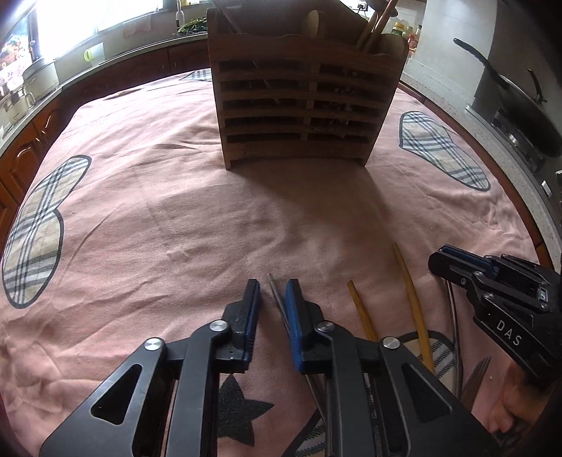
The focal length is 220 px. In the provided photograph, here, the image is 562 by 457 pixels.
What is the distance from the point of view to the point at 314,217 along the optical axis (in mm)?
155

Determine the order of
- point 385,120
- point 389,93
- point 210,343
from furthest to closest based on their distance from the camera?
point 385,120 → point 389,93 → point 210,343

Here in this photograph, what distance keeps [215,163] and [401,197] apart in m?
0.173

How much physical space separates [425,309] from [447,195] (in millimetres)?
149

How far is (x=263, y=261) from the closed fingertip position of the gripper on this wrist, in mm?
17

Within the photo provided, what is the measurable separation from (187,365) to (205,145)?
0.194 m

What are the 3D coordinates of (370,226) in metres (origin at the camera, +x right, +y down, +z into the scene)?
(0.076, -0.003, 0.152)

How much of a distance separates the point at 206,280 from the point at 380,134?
26.7 cm

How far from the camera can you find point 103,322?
9.7cm

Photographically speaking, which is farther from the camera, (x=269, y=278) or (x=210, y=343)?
(x=269, y=278)

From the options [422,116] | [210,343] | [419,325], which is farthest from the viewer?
[422,116]

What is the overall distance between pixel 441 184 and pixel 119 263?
323 millimetres

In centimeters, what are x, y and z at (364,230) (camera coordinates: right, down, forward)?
(7.0, 0.0, 15.0)

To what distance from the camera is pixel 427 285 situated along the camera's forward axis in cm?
12.5

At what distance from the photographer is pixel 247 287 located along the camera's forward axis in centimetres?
11.4

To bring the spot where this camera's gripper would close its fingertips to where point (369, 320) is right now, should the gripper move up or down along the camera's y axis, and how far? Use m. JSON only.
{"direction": "down", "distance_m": 0.018}

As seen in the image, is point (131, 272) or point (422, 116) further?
point (422, 116)

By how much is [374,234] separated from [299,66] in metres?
0.131

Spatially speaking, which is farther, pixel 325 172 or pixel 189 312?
pixel 325 172

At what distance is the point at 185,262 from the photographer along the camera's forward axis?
129mm

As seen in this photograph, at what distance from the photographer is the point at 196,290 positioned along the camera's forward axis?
119 mm

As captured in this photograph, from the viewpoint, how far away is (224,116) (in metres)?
0.141

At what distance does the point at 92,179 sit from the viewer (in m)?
0.167

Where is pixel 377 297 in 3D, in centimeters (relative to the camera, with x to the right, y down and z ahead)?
(6.8, 4.3, 12.1)

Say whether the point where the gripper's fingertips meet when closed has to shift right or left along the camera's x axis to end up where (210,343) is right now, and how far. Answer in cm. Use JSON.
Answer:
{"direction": "left", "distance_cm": 2.2}

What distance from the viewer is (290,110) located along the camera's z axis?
14.4 cm

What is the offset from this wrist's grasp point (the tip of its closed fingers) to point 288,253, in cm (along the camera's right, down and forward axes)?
(1.2, -2.0, 0.7)
